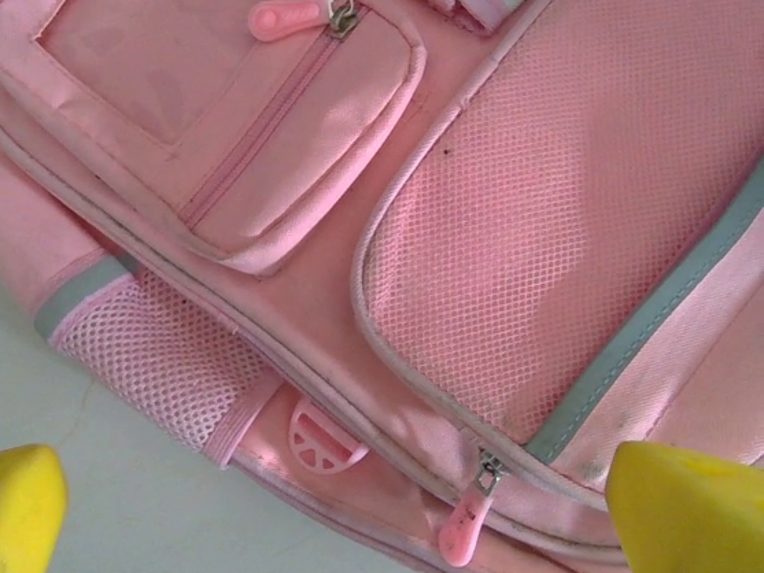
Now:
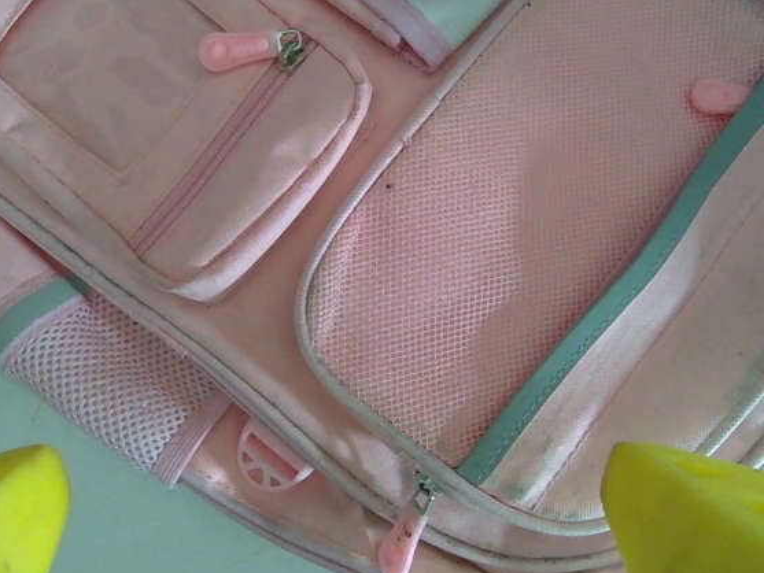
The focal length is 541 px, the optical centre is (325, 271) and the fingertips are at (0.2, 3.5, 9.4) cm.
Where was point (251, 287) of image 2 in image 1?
[305, 258]
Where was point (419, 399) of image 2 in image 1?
[482, 373]
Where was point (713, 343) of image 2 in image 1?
out of view
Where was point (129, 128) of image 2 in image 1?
[178, 101]
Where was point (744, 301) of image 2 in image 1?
out of view
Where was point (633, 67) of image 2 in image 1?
[706, 22]
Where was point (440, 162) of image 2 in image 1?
[500, 126]
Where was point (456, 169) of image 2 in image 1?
[516, 132]
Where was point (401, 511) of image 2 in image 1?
[462, 494]
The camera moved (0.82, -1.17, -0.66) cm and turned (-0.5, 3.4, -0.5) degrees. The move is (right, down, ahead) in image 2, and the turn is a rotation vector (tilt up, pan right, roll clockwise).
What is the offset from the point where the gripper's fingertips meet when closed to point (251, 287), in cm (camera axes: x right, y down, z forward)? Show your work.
Same point in image 1: (305, 258)
Lens distortion: small
With the camera's turn undone = (305, 258) rotated by (0.5, -3.4, 0.5) degrees = (273, 253)
Disparity in y = 253 − 287 = -34 px
Pixels from centre = 253 − 271 = -18 px
Depth = (focal length × move down − pixels from centre × move ahead) ÷ disparity = (541 × (-1.17) − (-18) × (-0.66)) ÷ (-34) = (-632.97 − 11.88) ÷ (-34) = -644.85 ÷ (-34) = 19.0 cm
Right of the camera = (x − centre x) × depth ÷ focal length = (251 − 325) × 19.0 ÷ 541 = -2.6 cm
Down from the camera = (y − centre y) × depth ÷ focal length = (287 − 271) × 19.0 ÷ 541 = 0.6 cm
From the fingertips = (right, down, depth) − fingertips = (-2.6, 0.6, 19.0) − (0.2, 3.5, 9.4) = (-2.8, -2.9, 9.6) cm
Would closing now pinch that exact spot? no
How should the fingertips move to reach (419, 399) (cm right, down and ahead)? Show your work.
Same point in image 1: (482, 373)
Lens distortion: small
With the camera's turn undone = (482, 373) rotated by (0.5, -3.4, 0.5) degrees = (447, 368)
Disparity in y = 368 − 399 = -31 px
Pixels from centre = 368 − 271 = 97 px
Depth = (focal length × move down − pixels from centre × move ahead) ÷ disparity = (541 × (-1.17) − 97 × (-0.66)) ÷ (-31) = (-632.97 − (-64.02)) ÷ (-31) = -568.95 ÷ (-31) = 18.4 cm
Right of the camera = (x − centre x) × depth ÷ focal length = (419 − 325) × 18.4 ÷ 541 = 3.2 cm
Down from the camera = (y − centre y) × depth ÷ focal length = (399 − 271) × 18.4 ÷ 541 = 4.4 cm
From the fingertips = (right, down, depth) − fingertips = (3.2, 4.4, 18.4) − (0.2, 3.5, 9.4) = (3.0, 0.9, 9.0) cm
Would closing now pinch that exact spot? no
